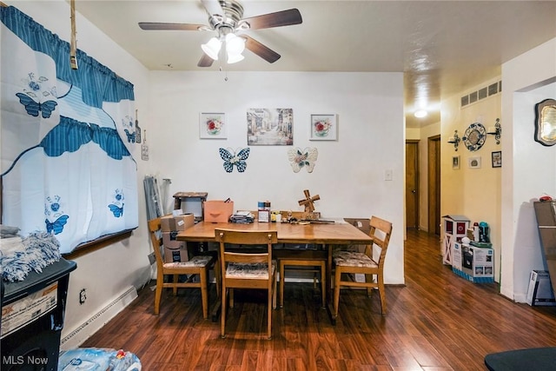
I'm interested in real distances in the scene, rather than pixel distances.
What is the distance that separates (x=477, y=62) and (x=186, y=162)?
3.45 m

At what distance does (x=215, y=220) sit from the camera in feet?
8.95

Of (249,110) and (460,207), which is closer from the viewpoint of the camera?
(249,110)

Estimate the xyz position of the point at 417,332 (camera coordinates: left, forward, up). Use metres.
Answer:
(-1.15, 2.08, -1.21)

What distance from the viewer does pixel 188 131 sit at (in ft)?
10.0

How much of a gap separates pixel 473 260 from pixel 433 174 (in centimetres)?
293

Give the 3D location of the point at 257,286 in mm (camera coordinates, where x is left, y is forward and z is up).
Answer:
(158, 1961, -782)

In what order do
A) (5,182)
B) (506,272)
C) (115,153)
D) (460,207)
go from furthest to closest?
(460,207) > (506,272) > (115,153) > (5,182)

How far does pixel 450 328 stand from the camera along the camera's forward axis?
212cm

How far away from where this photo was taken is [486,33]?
2.17m

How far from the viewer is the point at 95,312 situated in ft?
6.92

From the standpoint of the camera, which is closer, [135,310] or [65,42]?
[65,42]

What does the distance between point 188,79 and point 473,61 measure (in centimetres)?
318

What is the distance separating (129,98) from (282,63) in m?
1.65

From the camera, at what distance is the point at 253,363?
171 cm

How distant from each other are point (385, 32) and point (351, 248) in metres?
2.13

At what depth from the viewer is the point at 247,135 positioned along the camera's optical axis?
3.04 metres

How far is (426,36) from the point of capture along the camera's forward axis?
2.24 m

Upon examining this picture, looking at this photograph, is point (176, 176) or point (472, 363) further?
point (176, 176)

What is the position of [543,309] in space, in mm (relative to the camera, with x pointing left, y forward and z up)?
(-2563, 2441, -1200)

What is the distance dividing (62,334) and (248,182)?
2.04 meters

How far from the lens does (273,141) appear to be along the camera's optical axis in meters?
3.03

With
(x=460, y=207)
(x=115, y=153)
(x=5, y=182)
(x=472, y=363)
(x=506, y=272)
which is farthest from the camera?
(x=460, y=207)
